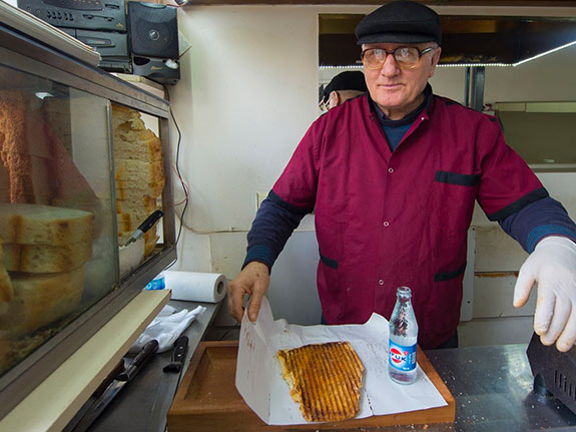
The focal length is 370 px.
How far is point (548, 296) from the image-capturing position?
850 millimetres

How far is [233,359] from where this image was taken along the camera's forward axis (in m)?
1.09

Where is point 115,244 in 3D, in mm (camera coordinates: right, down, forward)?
(-442, 72, 984)

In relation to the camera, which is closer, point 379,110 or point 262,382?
point 262,382

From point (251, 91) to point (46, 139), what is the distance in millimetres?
1468

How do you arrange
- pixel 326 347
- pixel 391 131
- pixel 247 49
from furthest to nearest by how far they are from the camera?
pixel 247 49 > pixel 391 131 > pixel 326 347

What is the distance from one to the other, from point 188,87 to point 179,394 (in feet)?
5.76

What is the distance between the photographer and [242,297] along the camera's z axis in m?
1.18

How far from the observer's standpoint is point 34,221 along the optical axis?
0.73 metres

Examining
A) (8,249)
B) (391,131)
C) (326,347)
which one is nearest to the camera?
(8,249)

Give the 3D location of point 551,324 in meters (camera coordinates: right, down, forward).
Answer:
(0.63, 0.26, 0.83)

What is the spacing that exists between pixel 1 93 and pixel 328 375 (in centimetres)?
96

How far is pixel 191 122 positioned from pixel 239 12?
2.23ft

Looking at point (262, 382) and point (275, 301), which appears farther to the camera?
point (275, 301)

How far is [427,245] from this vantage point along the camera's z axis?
1.44 metres

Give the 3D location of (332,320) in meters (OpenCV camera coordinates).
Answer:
(0.20, 0.46, 1.62)

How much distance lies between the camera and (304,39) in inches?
83.7

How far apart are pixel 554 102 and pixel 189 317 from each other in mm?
3912

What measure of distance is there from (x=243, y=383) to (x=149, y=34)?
1681 mm

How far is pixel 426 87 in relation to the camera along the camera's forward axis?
1.54m

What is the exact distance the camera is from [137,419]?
39.9 inches

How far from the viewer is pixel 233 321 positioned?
2.30m

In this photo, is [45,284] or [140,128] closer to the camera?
[45,284]
